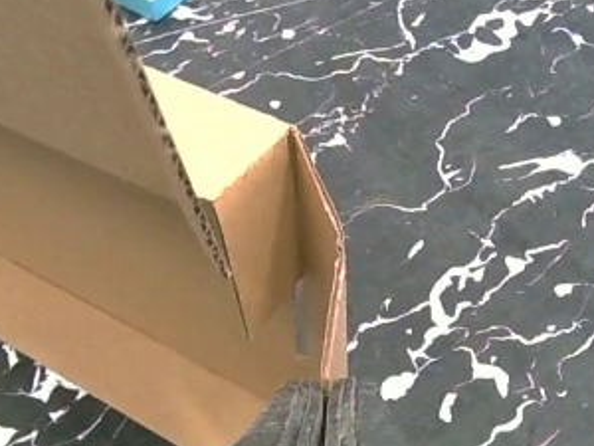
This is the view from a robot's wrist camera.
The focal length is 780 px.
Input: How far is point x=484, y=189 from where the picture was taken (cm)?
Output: 32 centimetres
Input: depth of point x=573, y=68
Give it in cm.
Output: 37 centimetres
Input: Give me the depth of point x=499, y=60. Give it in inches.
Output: 15 inches
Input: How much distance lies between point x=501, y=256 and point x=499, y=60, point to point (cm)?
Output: 12 centimetres
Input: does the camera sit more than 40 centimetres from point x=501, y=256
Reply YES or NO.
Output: NO
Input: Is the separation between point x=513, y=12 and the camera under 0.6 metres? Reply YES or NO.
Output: YES
